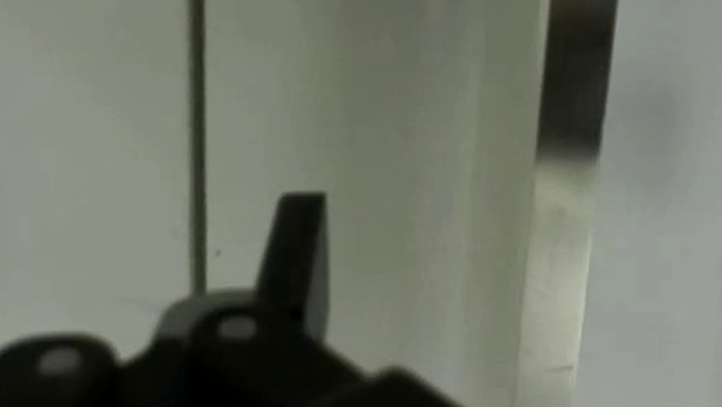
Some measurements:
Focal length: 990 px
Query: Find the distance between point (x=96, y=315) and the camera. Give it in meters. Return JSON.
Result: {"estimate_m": 0.272}
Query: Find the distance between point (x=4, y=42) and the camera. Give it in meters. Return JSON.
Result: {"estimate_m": 0.249}
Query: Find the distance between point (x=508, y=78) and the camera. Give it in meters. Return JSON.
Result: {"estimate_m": 0.224}
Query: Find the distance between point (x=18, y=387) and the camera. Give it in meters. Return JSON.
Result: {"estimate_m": 0.107}
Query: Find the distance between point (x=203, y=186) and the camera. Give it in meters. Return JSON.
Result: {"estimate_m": 0.253}
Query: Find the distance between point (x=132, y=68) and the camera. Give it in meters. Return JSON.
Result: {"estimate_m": 0.242}
